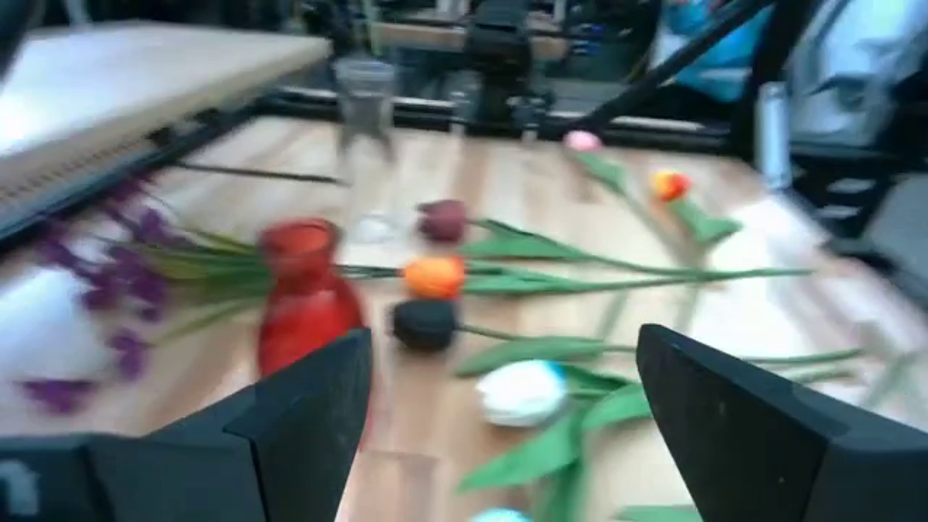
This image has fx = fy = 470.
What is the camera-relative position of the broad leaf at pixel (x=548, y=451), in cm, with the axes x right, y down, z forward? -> (3.9, 8.8, 22.0)
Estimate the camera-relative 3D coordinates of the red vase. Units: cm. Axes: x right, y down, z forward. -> (-6.8, 1.8, 20.9)
